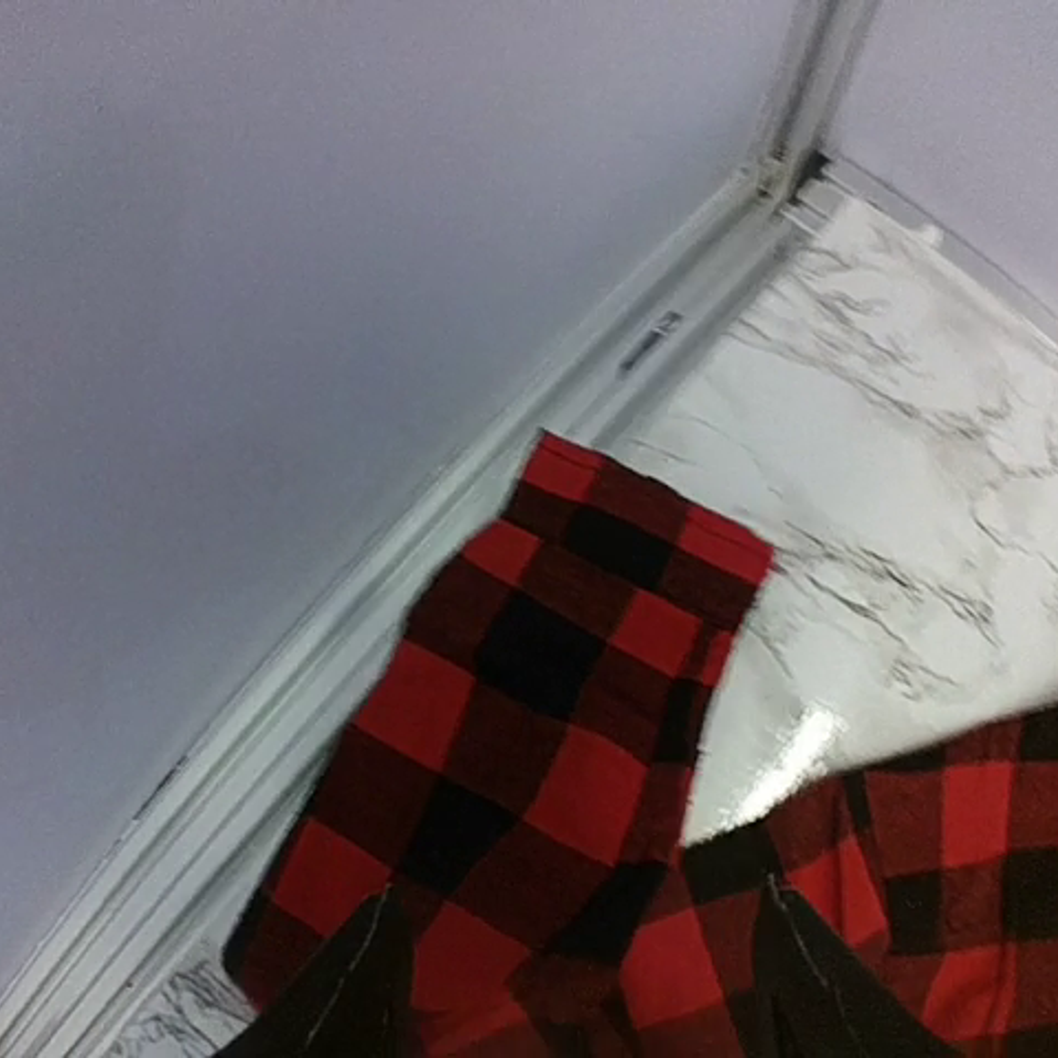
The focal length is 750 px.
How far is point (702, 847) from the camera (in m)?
0.25
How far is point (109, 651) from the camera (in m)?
0.20
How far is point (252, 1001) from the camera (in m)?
0.22
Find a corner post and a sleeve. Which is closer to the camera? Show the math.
Corner post: pixel (816, 89), depth ≈ 33.0 cm
Sleeve: pixel (541, 706), depth ≈ 25.9 cm
Comparison: 25.9 < 33.0
Closer: sleeve
